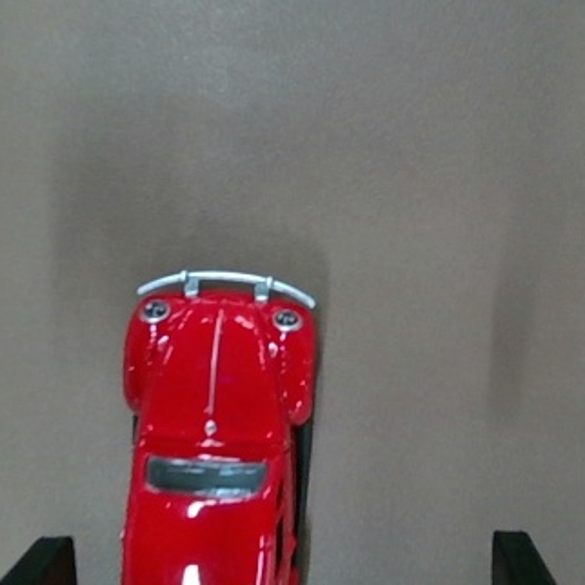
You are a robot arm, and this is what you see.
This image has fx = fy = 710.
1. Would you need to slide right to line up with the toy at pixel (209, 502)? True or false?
False
